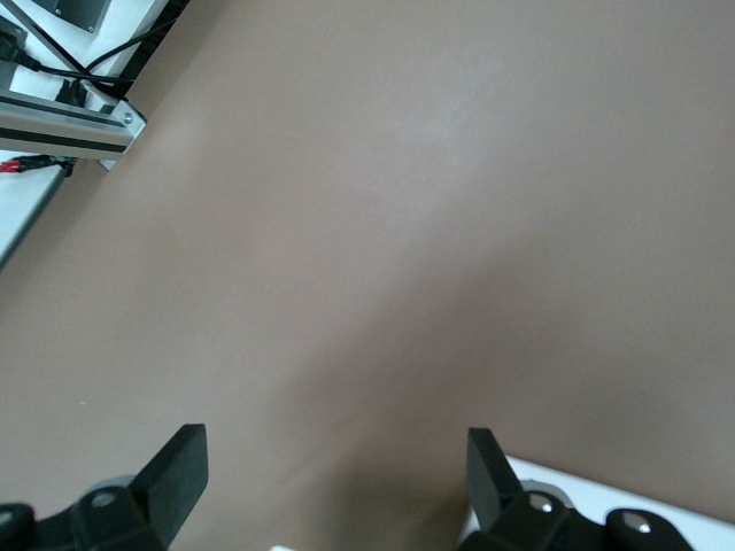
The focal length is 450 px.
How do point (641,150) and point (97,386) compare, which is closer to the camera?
Going with point (641,150).
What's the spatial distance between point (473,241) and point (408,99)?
approx 16.7 cm
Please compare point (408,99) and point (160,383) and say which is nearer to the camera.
Pretty sure it's point (408,99).
